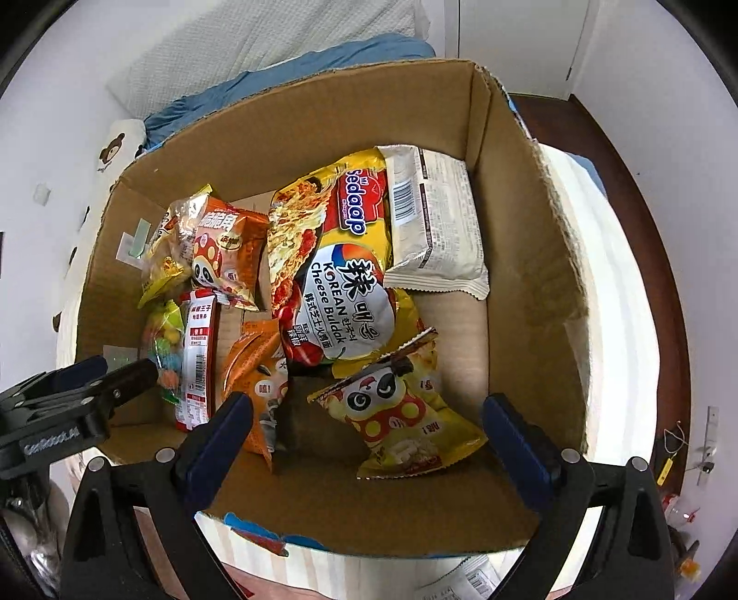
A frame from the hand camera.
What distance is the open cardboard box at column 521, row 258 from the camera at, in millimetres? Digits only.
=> 135
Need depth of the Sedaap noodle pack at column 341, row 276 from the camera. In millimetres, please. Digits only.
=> 180
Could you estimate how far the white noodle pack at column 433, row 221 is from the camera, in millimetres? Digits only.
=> 171
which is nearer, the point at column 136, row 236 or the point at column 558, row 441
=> point at column 558, row 441
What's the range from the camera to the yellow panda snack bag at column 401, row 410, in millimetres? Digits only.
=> 154
